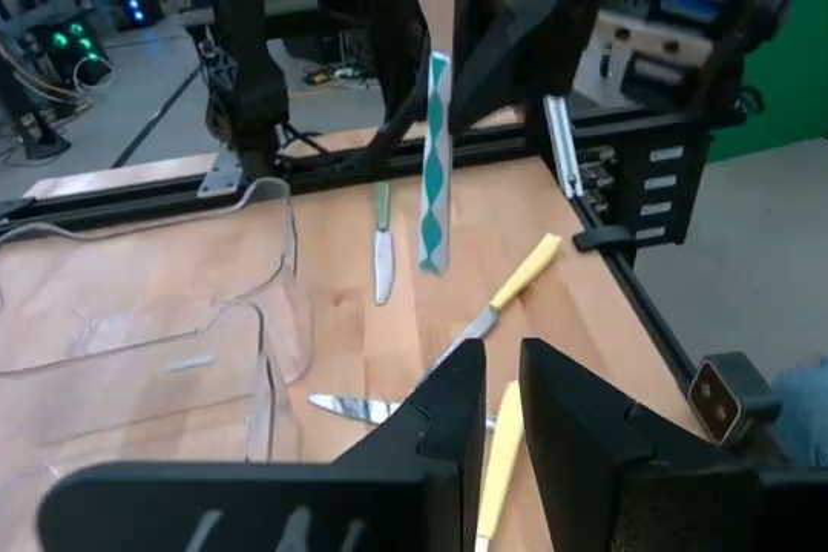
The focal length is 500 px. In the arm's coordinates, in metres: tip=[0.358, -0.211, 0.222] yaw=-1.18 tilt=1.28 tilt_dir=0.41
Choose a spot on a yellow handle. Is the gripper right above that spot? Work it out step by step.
Yellow handle: at (496, 460)
Where the gripper would land: below the image
Offset right in the image: about 0.001 m
Offset up in the image: about 0.114 m
Image right, in the arm's axes = (cos(yaw), sin(yaw)) = (cos(-1.18), sin(-1.18)) = (0.381, -0.925)
Image up, in the arm's axes = (-sin(yaw), cos(yaw)) = (0.925, 0.381)
Move = offset right * image right + offset up * image up = 0.001 * (0.381, -0.925) + 0.114 * (0.925, 0.381) = (0.106, 0.043) m
Target = tip + move = (0.358, -0.211) + (0.106, 0.043) = (0.464, -0.168) m
Distance to move = sqrt(0.106^2 + 0.043^2) = 0.114 m
Lined up (within 0.02 m)? 0.114 >= 0.02, so no
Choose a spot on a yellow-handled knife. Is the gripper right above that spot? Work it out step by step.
Yellow-handled knife: at (522, 273)
Where the gripper would land: below the image
Offset right in the image: about 0.038 m
Offset up in the image: about 0.307 m
Image right, in the arm's axes = (cos(yaw), sin(yaw)) = (cos(-1.18), sin(-1.18)) = (0.381, -0.925)
Image up, in the arm's axes = (-sin(yaw), cos(yaw)) = (0.925, 0.381)
Move = offset right * image right + offset up * image up = 0.038 * (0.381, -0.925) + 0.307 * (0.925, 0.381) = (0.298, 0.082) m
Target = tip + move = (0.358, -0.211) + (0.298, 0.082) = (0.656, -0.129) m
Distance to move = sqrt(0.298^2 + 0.082^2) = 0.309 m
Lined up (within 0.02 m)? 0.309 >= 0.02, so no
